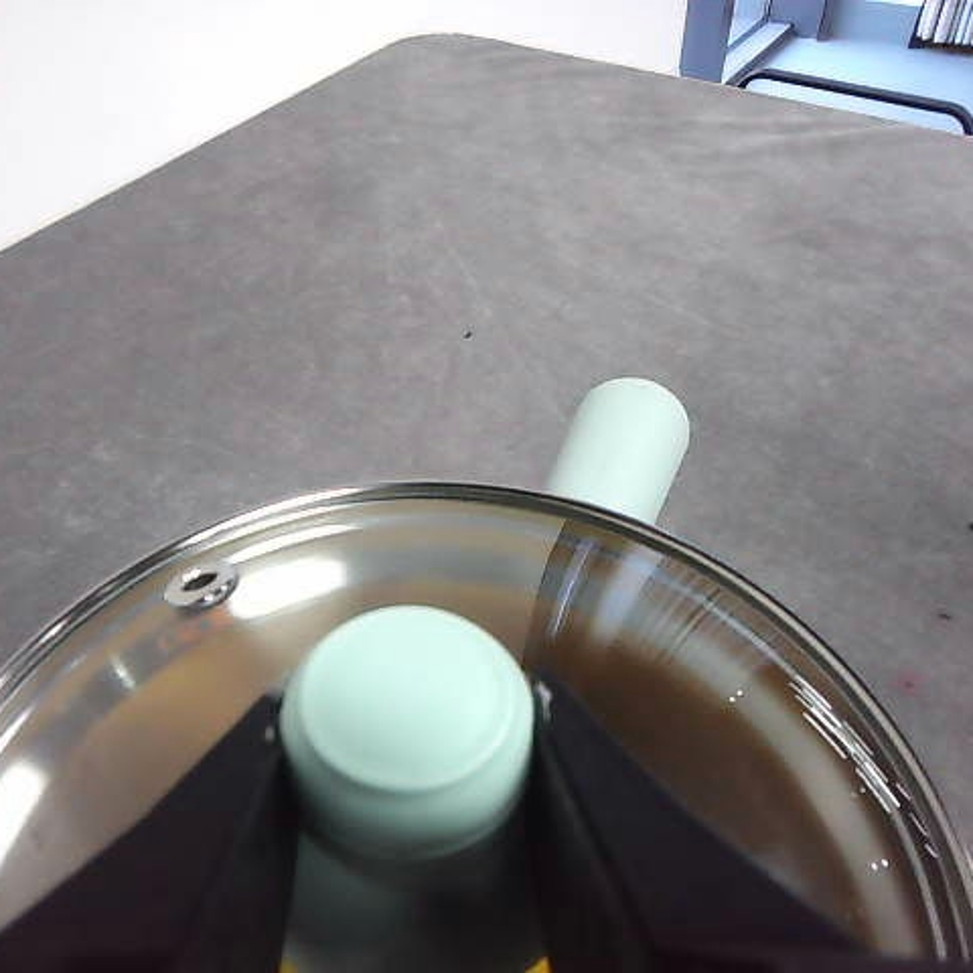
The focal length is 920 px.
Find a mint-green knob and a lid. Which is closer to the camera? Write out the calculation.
Mint-green knob: at (406, 708), depth ≈ 11.0 cm
Lid: at (726, 698), depth ≈ 17.1 cm
Compare the depths: 11.0 < 17.1
Closer to the camera: mint-green knob
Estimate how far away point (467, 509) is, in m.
0.195
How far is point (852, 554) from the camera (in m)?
0.365
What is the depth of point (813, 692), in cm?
16.3
